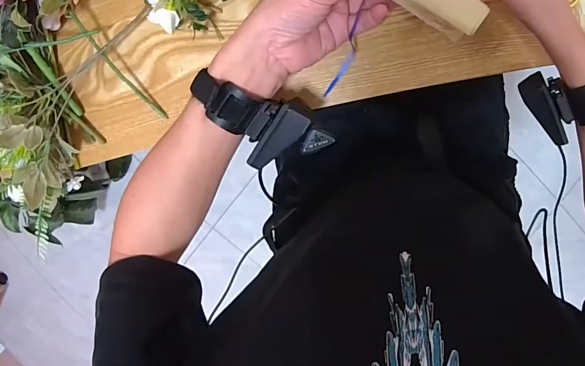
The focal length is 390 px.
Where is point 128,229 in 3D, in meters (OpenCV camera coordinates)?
(-0.145, 0.042, 0.325)

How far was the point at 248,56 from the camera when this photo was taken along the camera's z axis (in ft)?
0.957

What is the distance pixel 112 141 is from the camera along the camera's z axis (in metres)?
0.414

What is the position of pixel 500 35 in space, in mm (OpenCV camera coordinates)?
(203, -145, 327)

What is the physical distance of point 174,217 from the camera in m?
0.326

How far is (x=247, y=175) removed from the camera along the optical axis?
1.112m

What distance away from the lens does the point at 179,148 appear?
0.312 m

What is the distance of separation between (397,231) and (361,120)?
8.04 inches

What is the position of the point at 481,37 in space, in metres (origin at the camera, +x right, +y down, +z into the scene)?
(0.184, -0.142, 0.333)

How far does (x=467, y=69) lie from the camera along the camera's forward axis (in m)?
0.341

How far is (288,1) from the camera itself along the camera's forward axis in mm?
267

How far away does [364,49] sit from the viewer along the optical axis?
353 mm

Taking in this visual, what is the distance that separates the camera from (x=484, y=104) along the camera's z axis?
47.2cm
